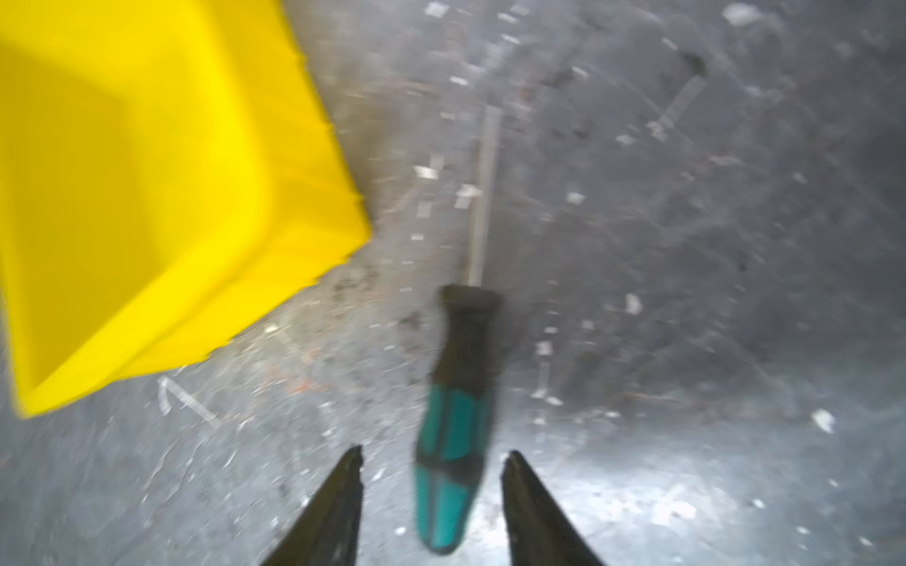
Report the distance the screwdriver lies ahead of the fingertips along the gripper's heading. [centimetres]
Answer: 1.7
